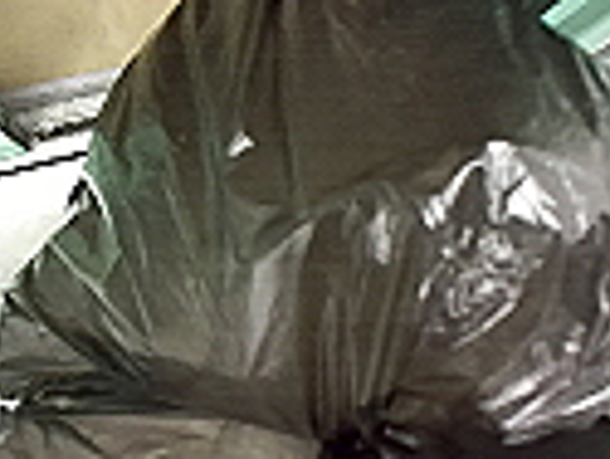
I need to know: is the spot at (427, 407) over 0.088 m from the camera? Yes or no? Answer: Yes
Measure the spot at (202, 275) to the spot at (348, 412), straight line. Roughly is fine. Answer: It's about 0.06 m.
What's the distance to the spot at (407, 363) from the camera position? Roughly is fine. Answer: It's about 0.13 m away.
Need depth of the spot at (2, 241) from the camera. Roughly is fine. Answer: About 0.87 m from the camera.
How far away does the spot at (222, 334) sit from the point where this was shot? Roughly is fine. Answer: About 0.14 m from the camera.
